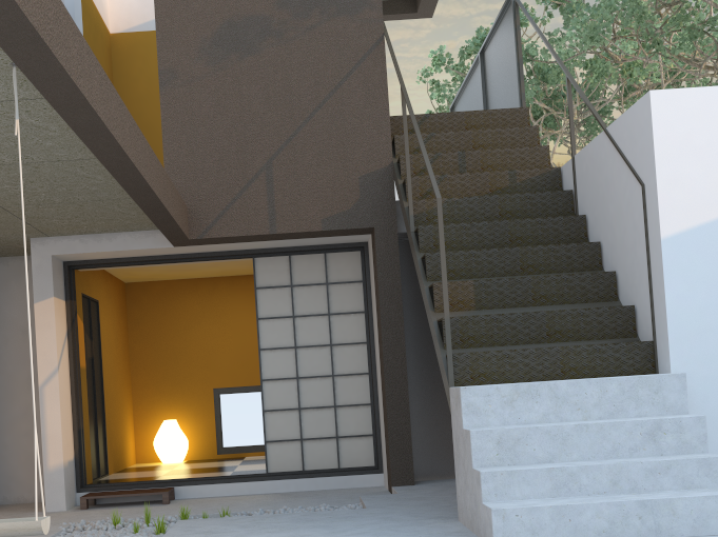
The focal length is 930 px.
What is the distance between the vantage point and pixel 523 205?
21.5 feet

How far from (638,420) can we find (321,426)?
11.8 feet

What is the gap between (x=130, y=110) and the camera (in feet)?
35.2

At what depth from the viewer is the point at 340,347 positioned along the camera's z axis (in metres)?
7.83

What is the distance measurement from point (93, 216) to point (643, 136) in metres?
3.74

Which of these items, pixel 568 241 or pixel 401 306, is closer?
pixel 568 241

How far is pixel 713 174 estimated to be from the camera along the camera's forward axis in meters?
5.17

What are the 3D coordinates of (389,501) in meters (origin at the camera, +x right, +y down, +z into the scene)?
(0.20, 1.53, 6.03)

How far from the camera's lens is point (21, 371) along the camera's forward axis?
798 centimetres

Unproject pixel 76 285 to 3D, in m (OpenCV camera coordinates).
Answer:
(-2.49, 0.15, 8.09)

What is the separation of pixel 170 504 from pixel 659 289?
13.2 feet

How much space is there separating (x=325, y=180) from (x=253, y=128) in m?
0.68

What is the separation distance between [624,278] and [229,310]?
18.8ft

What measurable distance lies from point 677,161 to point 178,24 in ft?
13.0

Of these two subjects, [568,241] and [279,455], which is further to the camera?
[279,455]

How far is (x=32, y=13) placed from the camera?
301 centimetres

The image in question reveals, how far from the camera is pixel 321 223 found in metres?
7.17

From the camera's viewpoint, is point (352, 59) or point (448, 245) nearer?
point (448, 245)

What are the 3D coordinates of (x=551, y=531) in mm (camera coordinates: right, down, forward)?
(861, 1172, 4118)

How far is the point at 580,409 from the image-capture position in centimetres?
480

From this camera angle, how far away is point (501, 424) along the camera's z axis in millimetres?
4762

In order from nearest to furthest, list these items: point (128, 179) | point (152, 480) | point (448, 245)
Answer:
1. point (128, 179)
2. point (448, 245)
3. point (152, 480)

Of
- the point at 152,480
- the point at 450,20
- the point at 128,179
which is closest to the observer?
the point at 128,179
